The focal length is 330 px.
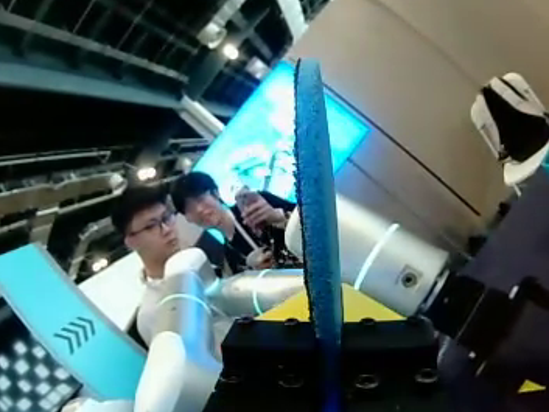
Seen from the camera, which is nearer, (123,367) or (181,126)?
(123,367)

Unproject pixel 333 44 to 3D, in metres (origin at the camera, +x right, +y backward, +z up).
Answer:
(0.337, -1.795, 0.980)

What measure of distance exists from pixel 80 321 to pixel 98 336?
18.0 cm

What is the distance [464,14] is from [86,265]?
8.295m

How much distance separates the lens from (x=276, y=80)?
1724mm

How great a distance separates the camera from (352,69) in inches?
71.36

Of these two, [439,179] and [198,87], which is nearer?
[439,179]

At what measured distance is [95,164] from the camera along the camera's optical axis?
22.400ft

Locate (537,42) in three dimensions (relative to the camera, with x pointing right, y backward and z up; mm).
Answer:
(1766, -1490, 1090)

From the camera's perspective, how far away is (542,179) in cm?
70.4

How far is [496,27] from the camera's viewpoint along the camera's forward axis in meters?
1.537

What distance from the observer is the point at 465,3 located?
1548mm

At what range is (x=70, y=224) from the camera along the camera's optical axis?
698.5 cm

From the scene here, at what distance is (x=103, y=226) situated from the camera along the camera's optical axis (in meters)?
7.046

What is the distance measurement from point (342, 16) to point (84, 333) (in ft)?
9.325

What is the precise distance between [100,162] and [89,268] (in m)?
2.490

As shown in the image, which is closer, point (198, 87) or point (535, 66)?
point (535, 66)
